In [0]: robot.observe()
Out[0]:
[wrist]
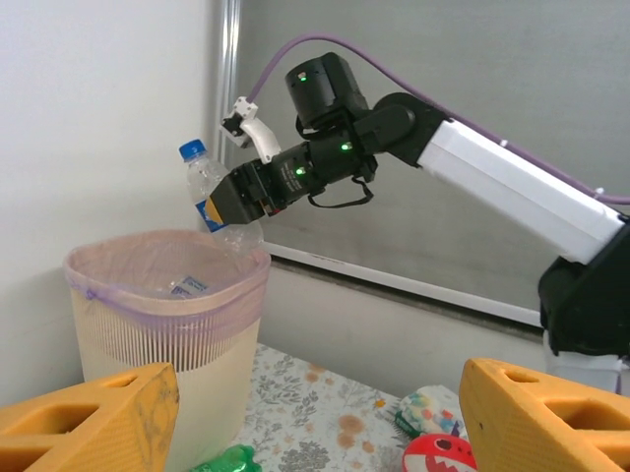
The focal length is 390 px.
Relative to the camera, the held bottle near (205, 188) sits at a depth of 480 millimetres.
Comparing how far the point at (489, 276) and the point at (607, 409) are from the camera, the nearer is the point at (607, 409).
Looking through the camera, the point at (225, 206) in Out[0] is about 450 millimetres away.
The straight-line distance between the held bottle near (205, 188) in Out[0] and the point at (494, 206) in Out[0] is 327 millimetres.
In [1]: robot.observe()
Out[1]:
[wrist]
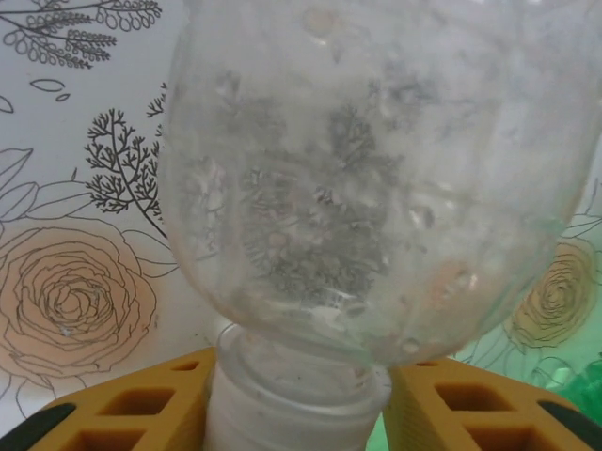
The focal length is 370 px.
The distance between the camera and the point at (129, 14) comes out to 79 millimetres.
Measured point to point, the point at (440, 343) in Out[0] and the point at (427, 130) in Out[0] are 622 millimetres apart.
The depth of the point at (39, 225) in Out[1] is 83 millimetres.
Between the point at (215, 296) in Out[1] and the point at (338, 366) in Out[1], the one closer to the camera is the point at (338, 366) in Out[1].
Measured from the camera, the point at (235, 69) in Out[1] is 86 millimetres away.
